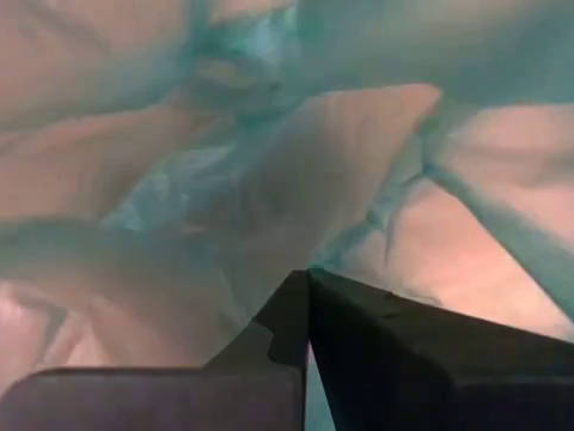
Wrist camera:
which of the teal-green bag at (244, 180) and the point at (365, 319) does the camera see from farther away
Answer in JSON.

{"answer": "teal-green bag at (244, 180)"}

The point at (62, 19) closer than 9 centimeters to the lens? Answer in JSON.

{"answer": false}

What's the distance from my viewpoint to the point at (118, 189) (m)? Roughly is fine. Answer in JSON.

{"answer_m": 0.21}

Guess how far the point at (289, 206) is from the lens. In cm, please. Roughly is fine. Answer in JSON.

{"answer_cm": 21}

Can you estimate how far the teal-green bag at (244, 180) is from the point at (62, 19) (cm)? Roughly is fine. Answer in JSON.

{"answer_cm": 13}

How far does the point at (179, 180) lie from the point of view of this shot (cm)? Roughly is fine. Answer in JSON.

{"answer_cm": 21}

